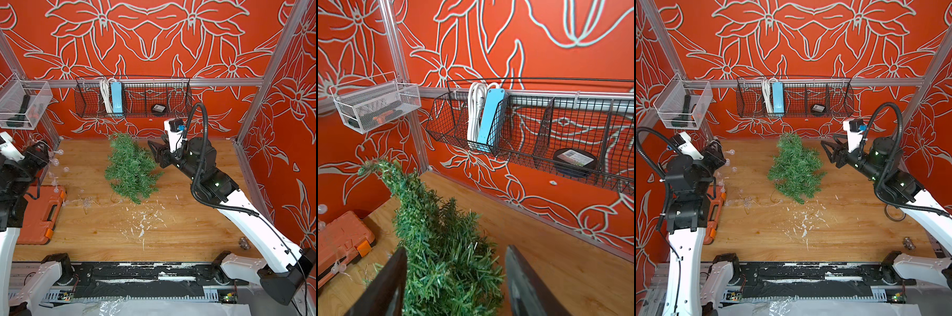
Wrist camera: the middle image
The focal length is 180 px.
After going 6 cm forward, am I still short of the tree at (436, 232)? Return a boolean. True
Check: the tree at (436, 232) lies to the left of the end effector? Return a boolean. True
